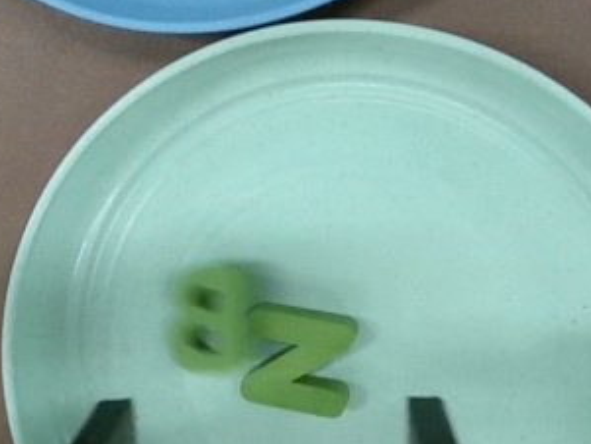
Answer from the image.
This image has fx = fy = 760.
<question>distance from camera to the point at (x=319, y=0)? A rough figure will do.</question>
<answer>19 cm</answer>
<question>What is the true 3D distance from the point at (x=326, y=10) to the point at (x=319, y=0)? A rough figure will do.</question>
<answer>3 cm</answer>
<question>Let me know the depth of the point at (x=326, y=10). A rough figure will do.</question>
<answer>22 cm</answer>
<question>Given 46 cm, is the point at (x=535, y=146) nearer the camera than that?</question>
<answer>yes</answer>
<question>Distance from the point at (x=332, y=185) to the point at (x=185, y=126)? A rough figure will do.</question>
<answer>5 cm</answer>
